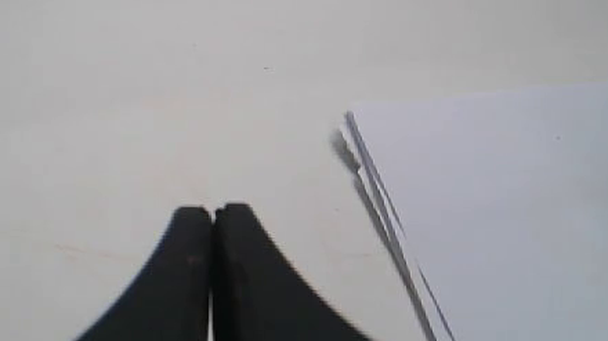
Tell me which way, left or right, the TCP should go for the paper located at <527, 228>.
Right
What advance is still needed to bring the fingertips level with the paper located at <527, 228>? Measure in inches.
8.1 inches
